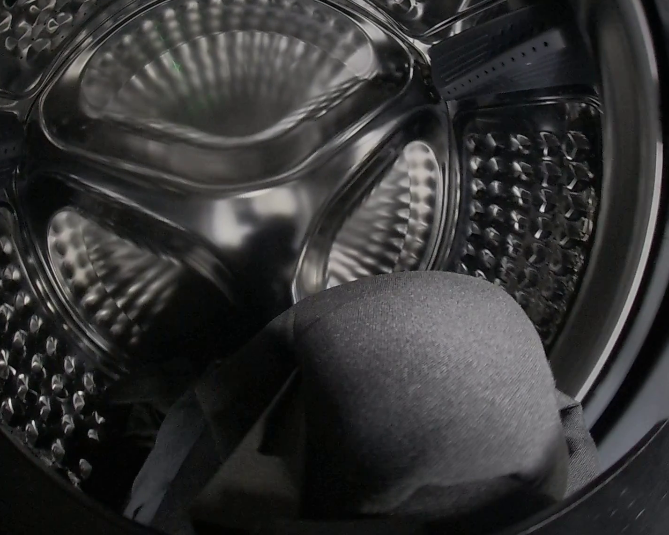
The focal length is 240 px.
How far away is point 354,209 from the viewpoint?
23.8cm

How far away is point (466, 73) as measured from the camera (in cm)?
14.4

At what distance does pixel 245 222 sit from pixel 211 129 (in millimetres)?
83

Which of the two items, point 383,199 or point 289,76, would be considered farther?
point 383,199

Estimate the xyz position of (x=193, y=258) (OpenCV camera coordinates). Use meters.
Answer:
(-0.124, -0.005, 0.196)

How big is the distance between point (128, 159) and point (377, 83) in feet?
0.824

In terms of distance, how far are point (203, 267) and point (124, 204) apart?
0.297 feet

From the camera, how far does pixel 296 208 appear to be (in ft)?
0.678

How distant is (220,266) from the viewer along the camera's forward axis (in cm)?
20.2

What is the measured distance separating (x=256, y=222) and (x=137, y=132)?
13.0cm

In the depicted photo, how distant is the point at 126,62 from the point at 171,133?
8.6cm

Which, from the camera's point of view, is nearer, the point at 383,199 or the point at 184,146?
the point at 184,146

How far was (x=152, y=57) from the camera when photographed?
0.125 meters

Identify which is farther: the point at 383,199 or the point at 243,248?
the point at 383,199

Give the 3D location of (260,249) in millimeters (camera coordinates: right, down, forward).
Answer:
(-65, -15, 208)

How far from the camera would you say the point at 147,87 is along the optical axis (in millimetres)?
133

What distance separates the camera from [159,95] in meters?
0.139

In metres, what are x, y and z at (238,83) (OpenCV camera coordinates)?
(-0.080, -0.152, 0.159)

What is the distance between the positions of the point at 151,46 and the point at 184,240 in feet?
0.582

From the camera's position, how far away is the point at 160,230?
0.179 meters

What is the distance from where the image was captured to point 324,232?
0.227 m
